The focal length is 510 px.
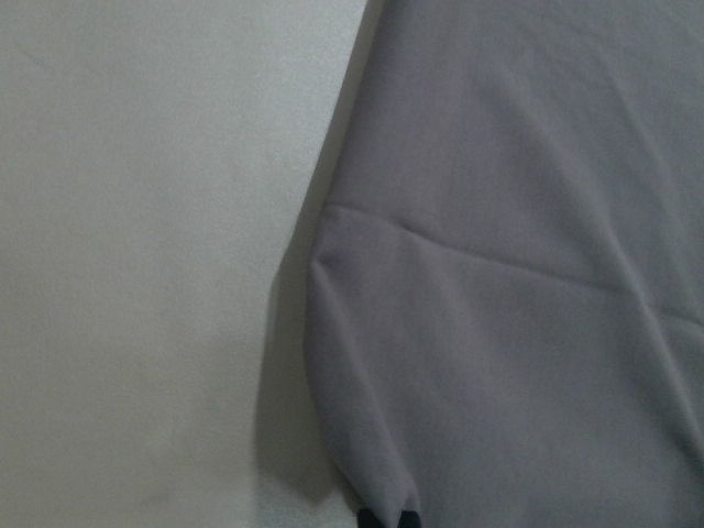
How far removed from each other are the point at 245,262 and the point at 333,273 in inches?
1.17

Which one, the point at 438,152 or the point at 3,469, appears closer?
the point at 3,469

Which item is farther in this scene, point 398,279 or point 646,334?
point 646,334

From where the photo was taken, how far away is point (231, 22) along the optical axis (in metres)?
0.169

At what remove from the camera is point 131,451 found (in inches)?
5.75

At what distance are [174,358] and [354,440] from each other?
0.061 m

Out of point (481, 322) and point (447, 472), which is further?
point (481, 322)

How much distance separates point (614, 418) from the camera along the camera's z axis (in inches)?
9.09

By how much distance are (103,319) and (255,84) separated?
89mm

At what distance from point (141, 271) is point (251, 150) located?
0.052 meters

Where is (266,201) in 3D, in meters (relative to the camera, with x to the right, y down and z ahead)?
(-0.028, -0.022, 0.170)

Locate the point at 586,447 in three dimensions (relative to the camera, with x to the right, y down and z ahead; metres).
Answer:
(0.100, 0.077, 0.219)

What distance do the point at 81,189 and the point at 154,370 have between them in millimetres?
56

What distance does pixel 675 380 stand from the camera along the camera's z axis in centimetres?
24.6

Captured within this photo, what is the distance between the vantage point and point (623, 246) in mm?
246

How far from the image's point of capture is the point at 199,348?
156 millimetres

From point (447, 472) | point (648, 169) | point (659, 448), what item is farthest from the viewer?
point (648, 169)

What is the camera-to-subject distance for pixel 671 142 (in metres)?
0.271

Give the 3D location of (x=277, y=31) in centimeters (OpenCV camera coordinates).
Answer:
(-2.6, -8.1, 17.6)

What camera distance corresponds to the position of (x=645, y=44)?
0.266 metres

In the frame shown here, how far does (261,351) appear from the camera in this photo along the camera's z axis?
0.541ft

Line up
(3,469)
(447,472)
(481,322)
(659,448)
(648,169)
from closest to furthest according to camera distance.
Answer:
(3,469), (447,472), (481,322), (659,448), (648,169)

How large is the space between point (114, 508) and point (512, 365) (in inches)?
5.88
